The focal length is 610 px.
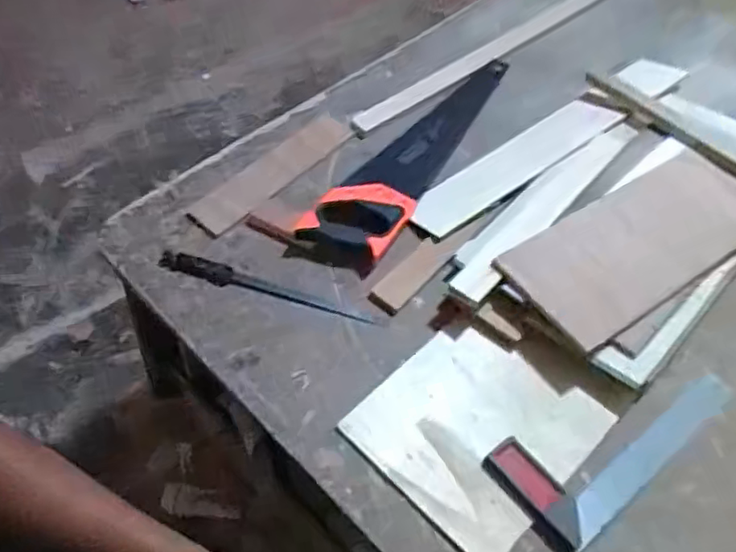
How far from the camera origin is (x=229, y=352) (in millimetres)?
746

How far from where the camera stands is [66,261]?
1909 mm

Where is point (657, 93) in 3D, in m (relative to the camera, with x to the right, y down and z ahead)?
(0.460, -0.294, 1.082)

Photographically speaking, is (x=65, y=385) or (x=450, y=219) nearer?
(x=450, y=219)

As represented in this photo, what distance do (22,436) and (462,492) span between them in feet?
1.492

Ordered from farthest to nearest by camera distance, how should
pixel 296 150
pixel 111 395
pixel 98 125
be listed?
pixel 98 125
pixel 111 395
pixel 296 150

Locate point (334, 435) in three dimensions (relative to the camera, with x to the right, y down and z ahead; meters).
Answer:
(-0.040, 0.181, 0.686)

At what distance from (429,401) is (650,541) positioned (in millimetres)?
258

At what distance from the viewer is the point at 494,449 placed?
27.65 inches

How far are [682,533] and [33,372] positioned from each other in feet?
5.396

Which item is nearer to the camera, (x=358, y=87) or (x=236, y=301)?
(x=236, y=301)

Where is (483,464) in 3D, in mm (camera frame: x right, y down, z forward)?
(124, 210, 696)

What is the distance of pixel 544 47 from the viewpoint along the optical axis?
1.224 meters

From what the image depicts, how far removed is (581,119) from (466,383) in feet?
1.735

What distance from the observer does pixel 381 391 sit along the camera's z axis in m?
0.726

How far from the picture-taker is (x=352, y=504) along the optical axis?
2.155 feet

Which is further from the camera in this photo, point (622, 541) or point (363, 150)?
point (363, 150)

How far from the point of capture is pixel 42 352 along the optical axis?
1.700m

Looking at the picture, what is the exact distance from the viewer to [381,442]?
69.1 cm

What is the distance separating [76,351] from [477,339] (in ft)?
4.495

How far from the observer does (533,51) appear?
1211 millimetres

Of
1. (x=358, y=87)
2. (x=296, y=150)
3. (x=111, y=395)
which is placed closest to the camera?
(x=296, y=150)

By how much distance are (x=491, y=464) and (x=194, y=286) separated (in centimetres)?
42.9
